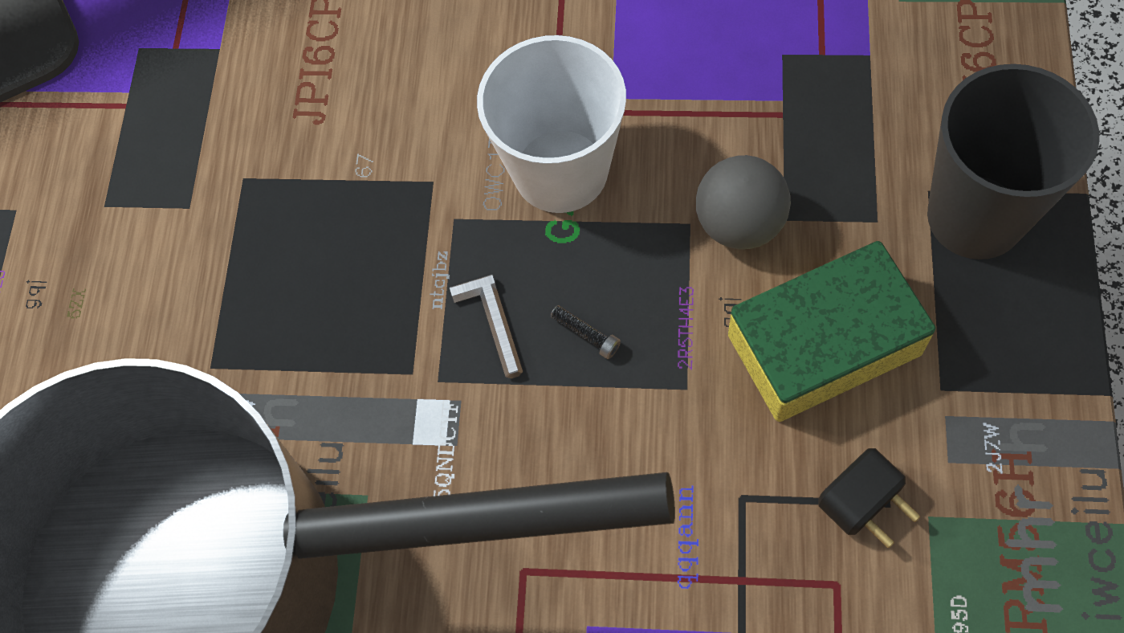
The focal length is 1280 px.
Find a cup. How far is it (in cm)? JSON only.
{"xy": [554, 119], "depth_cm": 73.3}
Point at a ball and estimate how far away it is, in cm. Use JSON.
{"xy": [743, 202], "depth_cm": 66.7}
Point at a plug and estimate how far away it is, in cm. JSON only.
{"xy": [865, 495], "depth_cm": 63.0}
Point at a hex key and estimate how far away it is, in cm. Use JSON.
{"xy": [494, 320], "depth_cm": 69.3}
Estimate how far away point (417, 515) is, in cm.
55.4
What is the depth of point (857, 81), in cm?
74.7
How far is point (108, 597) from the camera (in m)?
0.651
